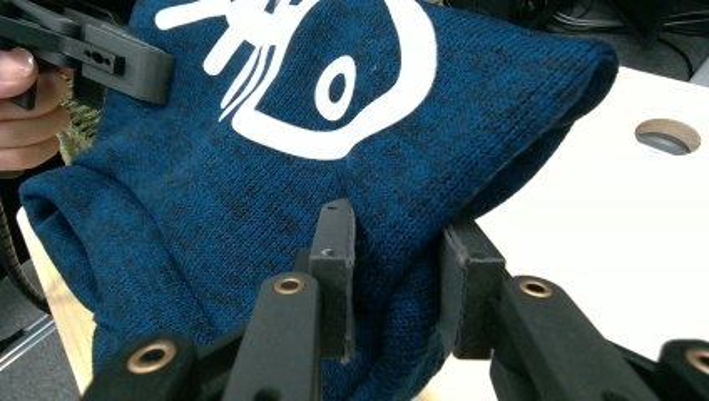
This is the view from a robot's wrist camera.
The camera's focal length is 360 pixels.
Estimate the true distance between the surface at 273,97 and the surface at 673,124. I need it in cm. 40.5cm
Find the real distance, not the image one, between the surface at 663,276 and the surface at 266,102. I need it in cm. 30.8cm
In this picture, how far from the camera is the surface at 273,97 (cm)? 12.4cm
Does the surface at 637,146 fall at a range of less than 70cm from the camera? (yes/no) Yes
